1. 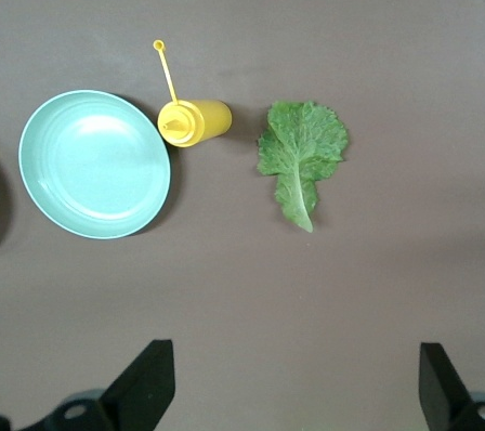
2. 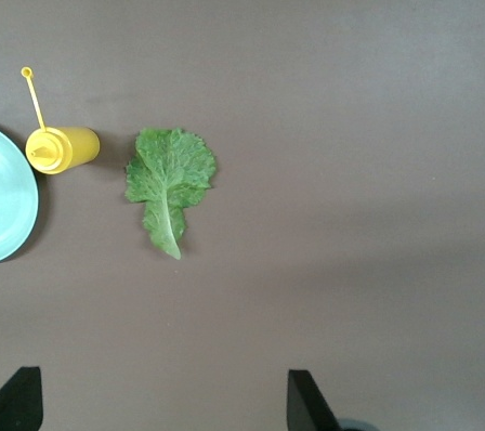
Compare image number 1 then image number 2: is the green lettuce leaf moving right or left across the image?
Left.

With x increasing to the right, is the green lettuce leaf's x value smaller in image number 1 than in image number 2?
No.

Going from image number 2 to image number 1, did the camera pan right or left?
Left.

